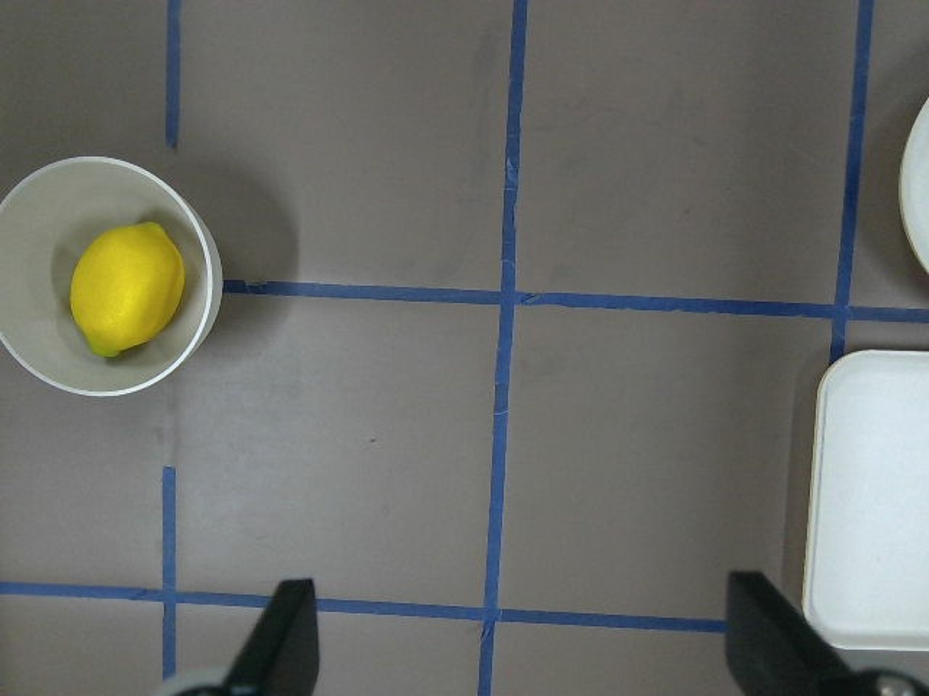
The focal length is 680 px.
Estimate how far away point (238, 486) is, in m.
0.508
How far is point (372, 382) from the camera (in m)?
0.497
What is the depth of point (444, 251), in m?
0.486
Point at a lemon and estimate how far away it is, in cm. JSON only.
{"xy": [127, 283], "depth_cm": 43.5}
